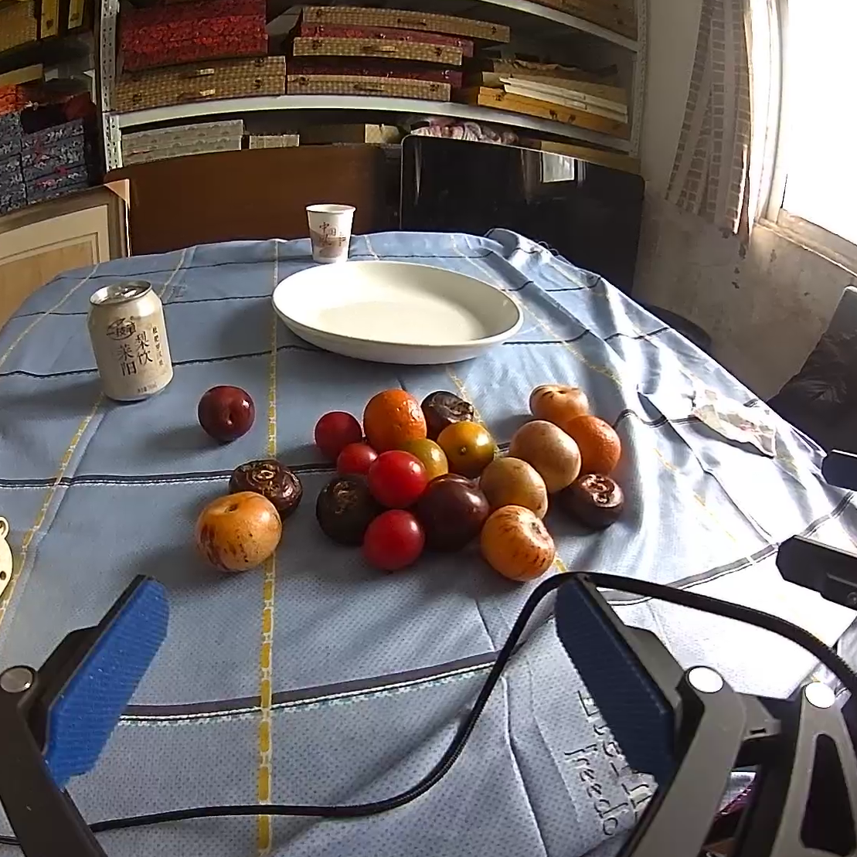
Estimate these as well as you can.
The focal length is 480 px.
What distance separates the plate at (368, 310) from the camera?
I'd say 51.8 centimeters.
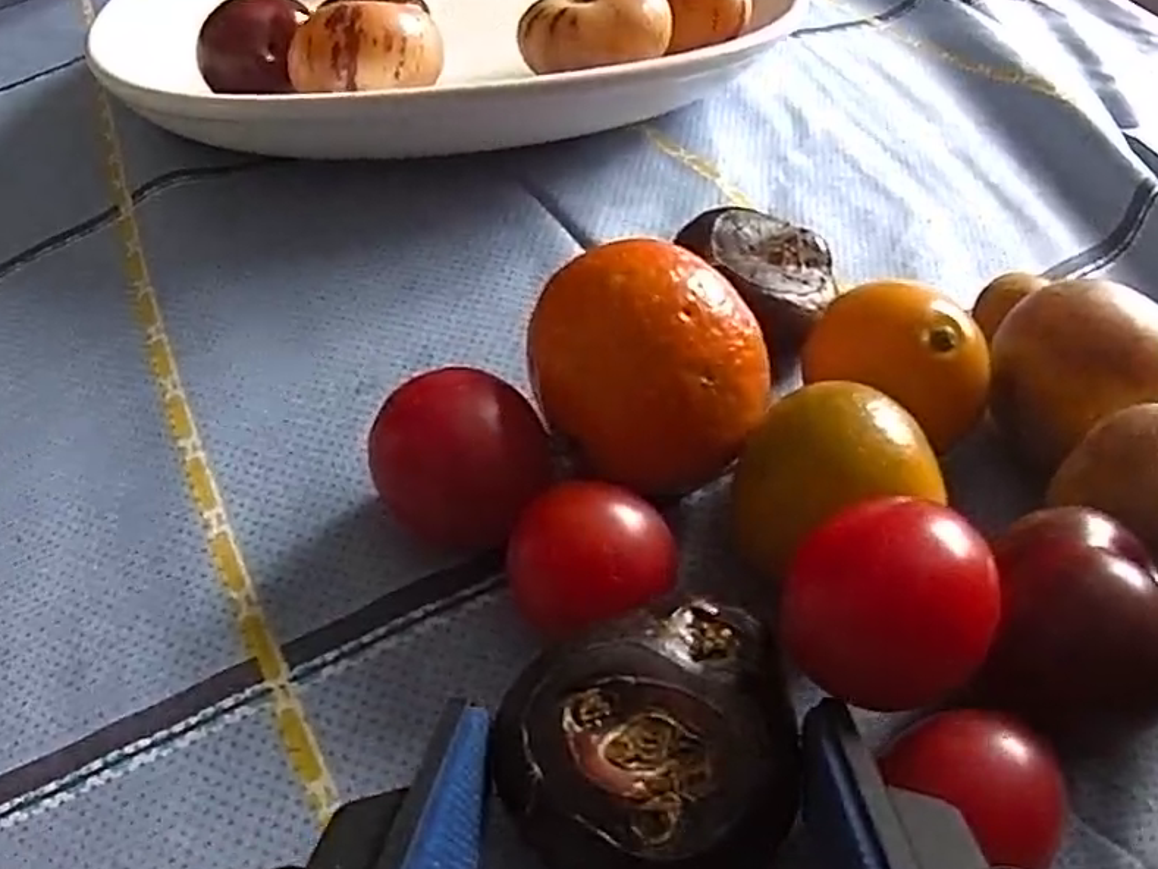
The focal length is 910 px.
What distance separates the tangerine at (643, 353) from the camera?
I'd say 14.5 centimeters.
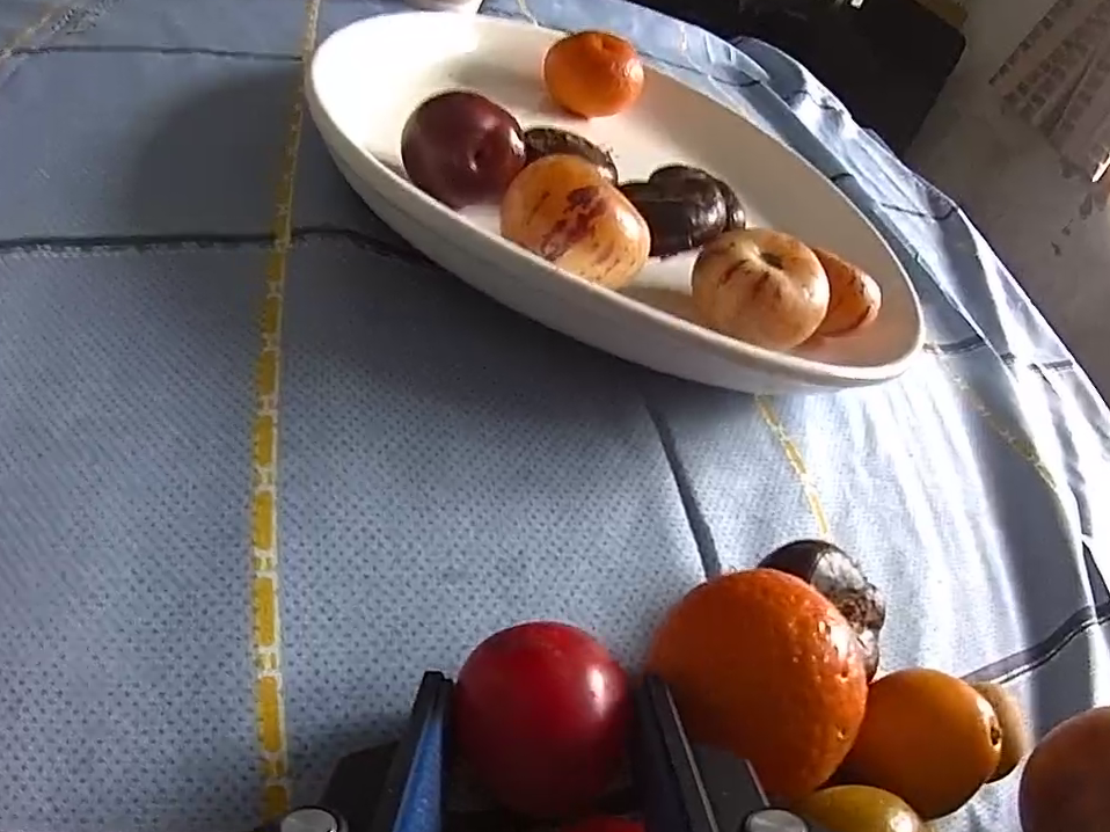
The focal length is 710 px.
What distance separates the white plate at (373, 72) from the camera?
I'd say 23.4 centimeters.
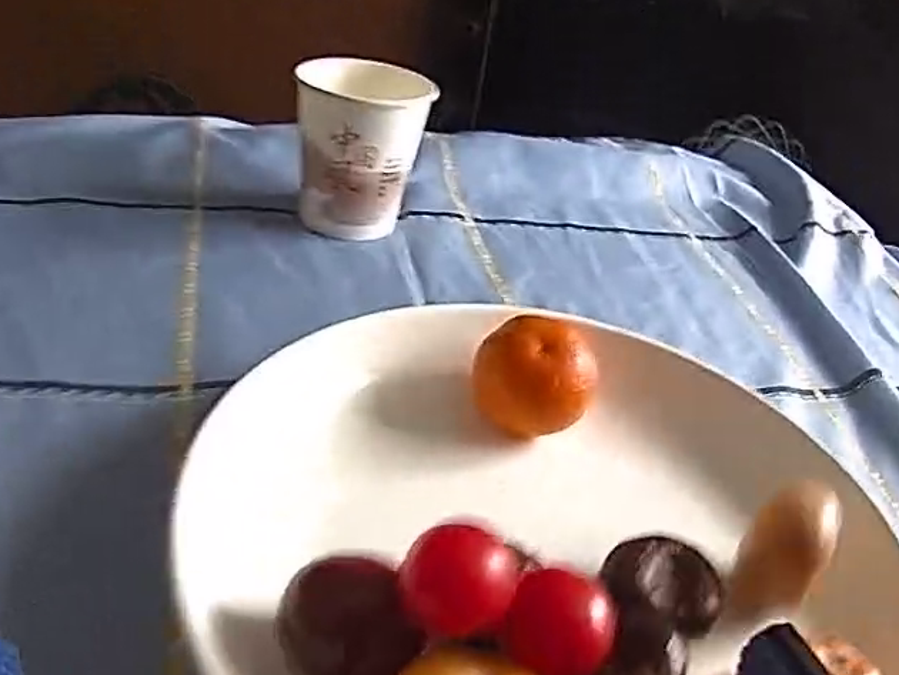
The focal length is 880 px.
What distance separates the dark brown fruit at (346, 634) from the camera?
I'd say 22.1 centimeters.
